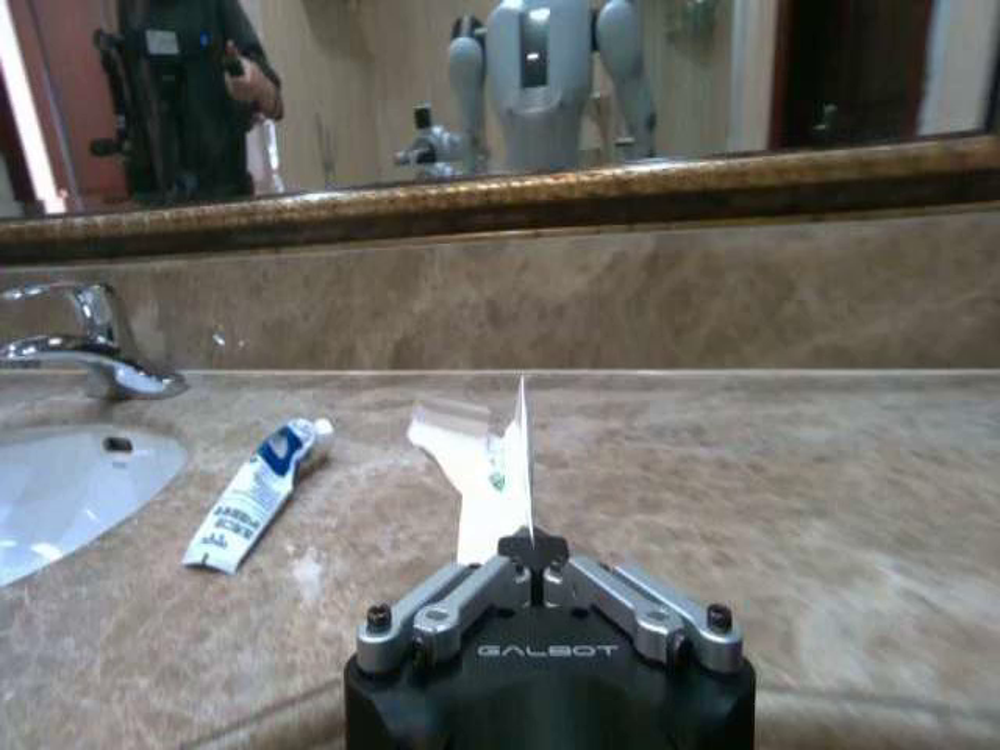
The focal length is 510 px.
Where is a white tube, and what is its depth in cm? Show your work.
Pixel: (258, 496)
Opposite edges: (235, 475), (280, 511)
Size in the image = √((280 - 235)² + (511 - 475)²) = 58 px
Actual size ≈ 4.4 cm
Depth = focal length · actual size / size in the image = 510 · 4.4 / 58 = 38.7 cm
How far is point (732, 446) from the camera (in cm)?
45.2
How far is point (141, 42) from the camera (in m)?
1.407
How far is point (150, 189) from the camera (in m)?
1.486
